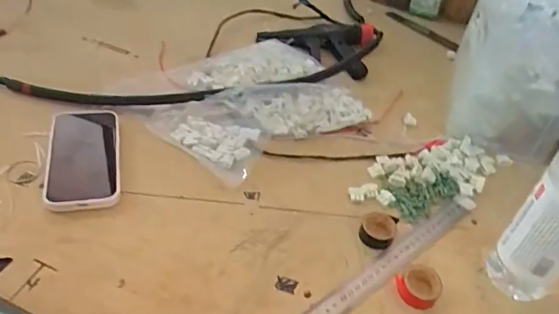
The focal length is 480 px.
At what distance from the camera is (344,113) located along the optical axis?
640mm

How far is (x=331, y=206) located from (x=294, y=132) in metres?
0.121

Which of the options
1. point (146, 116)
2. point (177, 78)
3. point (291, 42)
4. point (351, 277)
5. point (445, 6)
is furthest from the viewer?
point (445, 6)

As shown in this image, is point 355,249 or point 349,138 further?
point 349,138

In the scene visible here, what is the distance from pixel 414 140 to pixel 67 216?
43.0 cm

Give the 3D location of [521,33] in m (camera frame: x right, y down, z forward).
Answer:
(0.270, -0.138, 0.531)

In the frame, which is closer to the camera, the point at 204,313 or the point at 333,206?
the point at 204,313

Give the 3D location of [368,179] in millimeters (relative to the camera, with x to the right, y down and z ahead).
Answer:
(105, 26, 562)

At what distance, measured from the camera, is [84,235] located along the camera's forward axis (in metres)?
0.467

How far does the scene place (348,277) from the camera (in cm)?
46.4

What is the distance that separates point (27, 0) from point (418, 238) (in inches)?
27.17

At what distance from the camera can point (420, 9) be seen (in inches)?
35.03

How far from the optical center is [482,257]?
0.501 metres

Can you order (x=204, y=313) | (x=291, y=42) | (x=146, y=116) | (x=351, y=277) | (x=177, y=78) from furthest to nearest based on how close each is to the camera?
1. (x=291, y=42)
2. (x=177, y=78)
3. (x=146, y=116)
4. (x=351, y=277)
5. (x=204, y=313)

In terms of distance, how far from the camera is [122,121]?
58.4cm

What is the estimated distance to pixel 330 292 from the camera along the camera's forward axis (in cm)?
45.0

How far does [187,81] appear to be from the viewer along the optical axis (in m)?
0.665

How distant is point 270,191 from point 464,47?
0.369m

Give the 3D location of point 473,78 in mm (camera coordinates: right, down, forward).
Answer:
(238, -97, 583)

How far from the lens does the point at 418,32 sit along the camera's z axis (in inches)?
36.44

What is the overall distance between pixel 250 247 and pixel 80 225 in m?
0.171

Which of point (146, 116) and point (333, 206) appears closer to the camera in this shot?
point (333, 206)

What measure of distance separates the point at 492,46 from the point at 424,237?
0.235 meters
